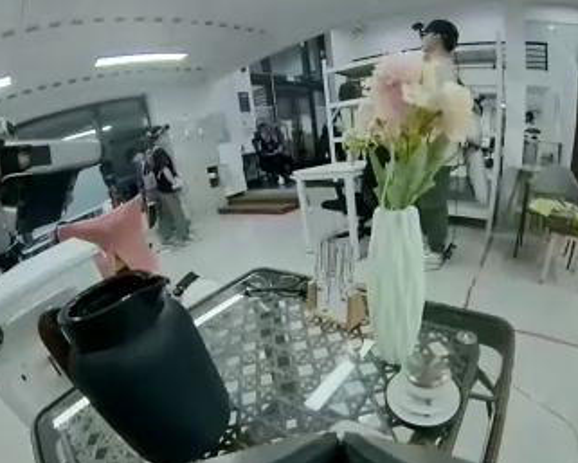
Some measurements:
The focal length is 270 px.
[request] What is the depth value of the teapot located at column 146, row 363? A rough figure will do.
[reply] Seen from the camera, the teapot located at column 146, row 363 lies at a depth of 207 millimetres.
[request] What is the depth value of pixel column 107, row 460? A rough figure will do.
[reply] Seen from the camera, pixel column 107, row 460 lies at a depth of 256 millimetres.
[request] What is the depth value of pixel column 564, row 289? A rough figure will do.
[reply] Seen from the camera, pixel column 564, row 289 lies at a depth of 1243 millimetres.
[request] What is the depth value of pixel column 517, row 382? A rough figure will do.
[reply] Seen from the camera, pixel column 517, row 382 lies at a depth of 747 millimetres.
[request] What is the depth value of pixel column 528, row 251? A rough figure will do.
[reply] Seen from the camera, pixel column 528, row 251 lies at a depth of 1849 millimetres.
